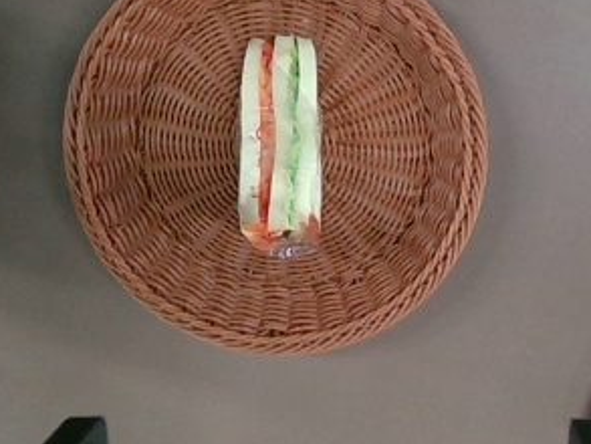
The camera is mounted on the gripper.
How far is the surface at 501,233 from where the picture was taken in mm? That's 591 mm.
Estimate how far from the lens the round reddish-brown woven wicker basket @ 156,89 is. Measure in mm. 593 mm from the camera.
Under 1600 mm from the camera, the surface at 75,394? Yes.
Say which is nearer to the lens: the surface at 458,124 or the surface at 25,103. The surface at 458,124 is the nearer one.
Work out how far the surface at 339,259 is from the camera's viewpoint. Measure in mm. 605 mm or so.
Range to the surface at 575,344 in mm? Approximately 604 mm.
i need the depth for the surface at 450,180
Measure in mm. Its depth is about 550 mm.
